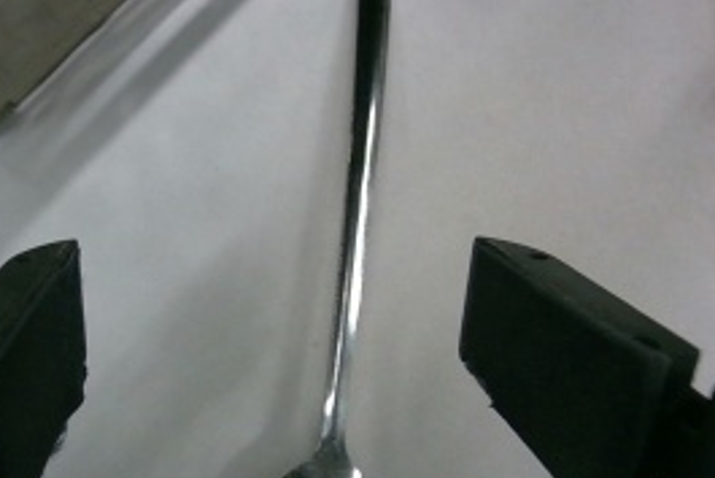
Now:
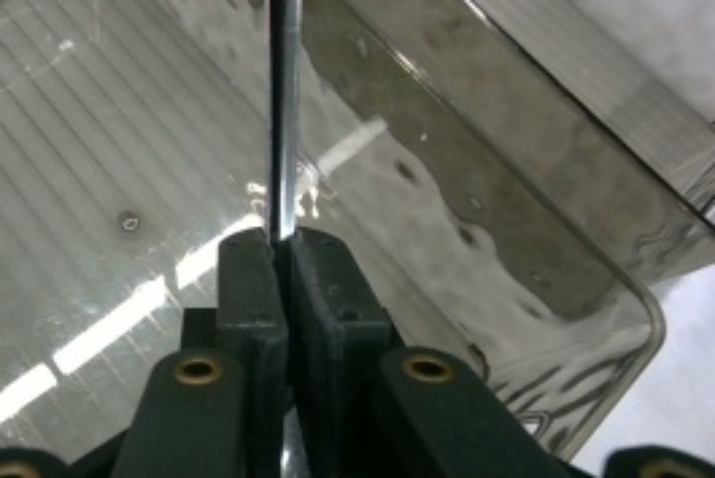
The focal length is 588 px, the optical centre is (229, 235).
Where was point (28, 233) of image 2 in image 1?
out of view
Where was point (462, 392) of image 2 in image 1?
on the gripper
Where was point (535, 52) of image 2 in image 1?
out of view
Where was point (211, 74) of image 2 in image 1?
out of view
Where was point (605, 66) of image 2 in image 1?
out of view
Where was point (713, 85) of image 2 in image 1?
out of view
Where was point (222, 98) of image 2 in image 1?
out of view
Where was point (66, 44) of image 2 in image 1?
out of view
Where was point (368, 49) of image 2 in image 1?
out of view
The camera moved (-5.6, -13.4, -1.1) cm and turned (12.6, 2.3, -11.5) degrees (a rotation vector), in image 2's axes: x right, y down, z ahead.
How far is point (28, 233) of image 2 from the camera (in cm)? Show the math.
In image 1: out of view, so can't triangulate
Depth ≈ 20.9 cm
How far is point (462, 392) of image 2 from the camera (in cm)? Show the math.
In image 1: it moves with the camera, so can't triangulate
Depth ≈ 6.6 cm
